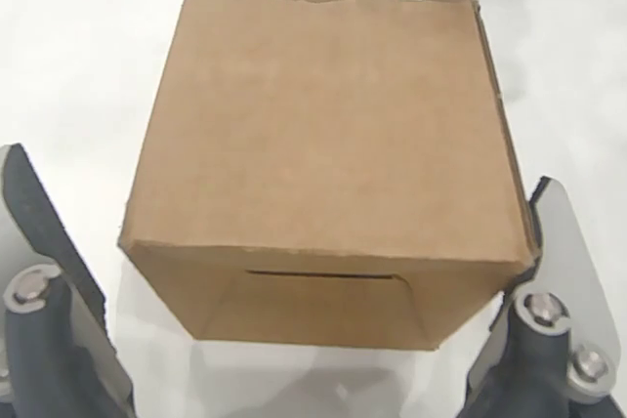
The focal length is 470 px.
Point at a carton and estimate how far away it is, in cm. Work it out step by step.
Location: (326, 145)
Endpoints: (139, 159), (514, 151)
Size in pixels = sqrt((514 - 139)^2 + (159 - 151)^2) = 375 px
Actual size ≈ 8.3 cm
Depth = focal length * actual size / size in pixels = 470 * 8.3 / 375 = 10.4 cm
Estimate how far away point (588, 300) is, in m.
0.086
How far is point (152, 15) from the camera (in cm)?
25.0
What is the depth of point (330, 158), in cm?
10.2
